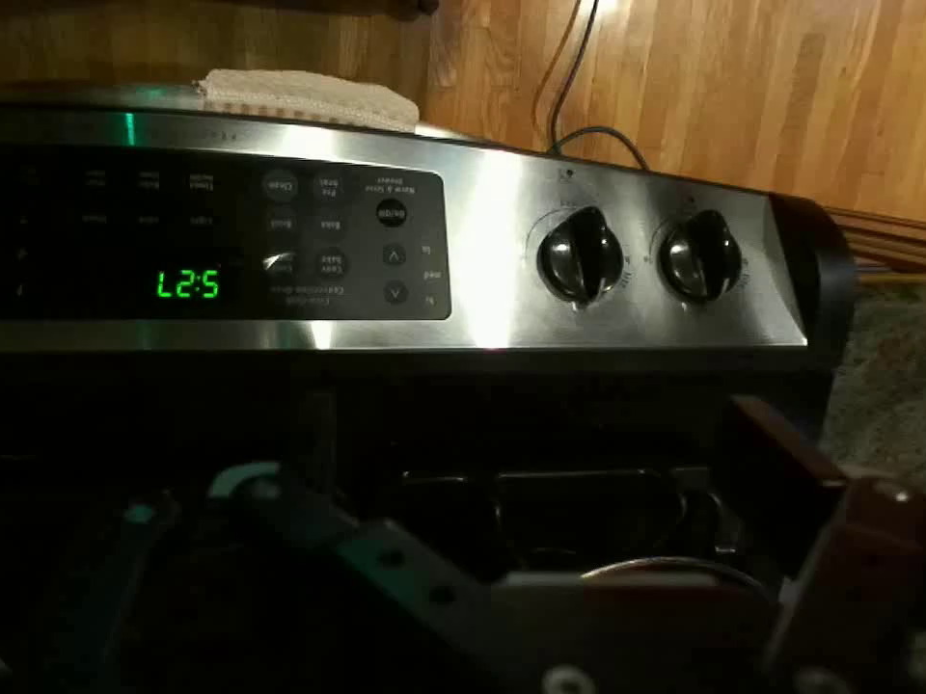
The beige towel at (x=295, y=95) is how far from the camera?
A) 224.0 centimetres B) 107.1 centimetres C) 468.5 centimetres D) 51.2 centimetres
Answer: D
